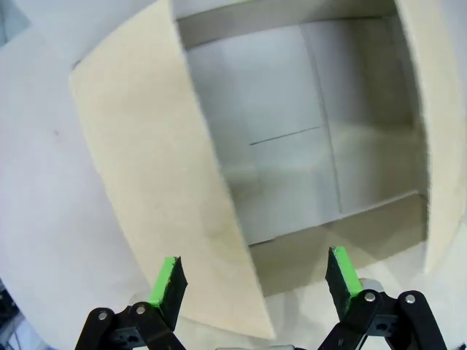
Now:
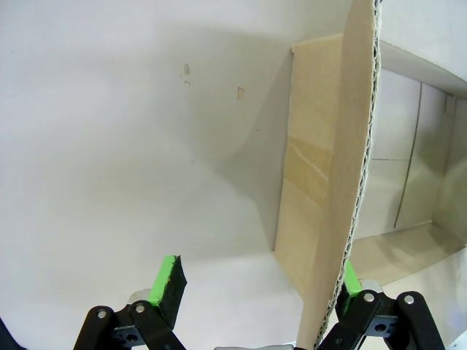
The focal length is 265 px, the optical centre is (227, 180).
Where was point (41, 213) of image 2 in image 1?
out of view
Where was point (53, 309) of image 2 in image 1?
[28, 314]
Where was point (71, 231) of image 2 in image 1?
[15, 256]
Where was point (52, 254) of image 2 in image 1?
[11, 274]
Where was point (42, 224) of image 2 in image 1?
[0, 254]
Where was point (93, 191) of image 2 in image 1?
[15, 227]
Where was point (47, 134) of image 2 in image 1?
out of view
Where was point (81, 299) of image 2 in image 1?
[39, 306]
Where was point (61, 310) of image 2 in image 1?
[33, 315]
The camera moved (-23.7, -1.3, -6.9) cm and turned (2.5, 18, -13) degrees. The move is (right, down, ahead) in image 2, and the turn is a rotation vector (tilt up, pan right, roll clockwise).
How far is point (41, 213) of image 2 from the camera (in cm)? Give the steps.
In image 1: out of view, so can't triangulate
Depth ~ 22.0 cm
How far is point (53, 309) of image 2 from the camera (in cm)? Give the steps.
In image 1: (28, 314)
Lens distortion: too large to triangulate
Depth ~ 24.3 cm
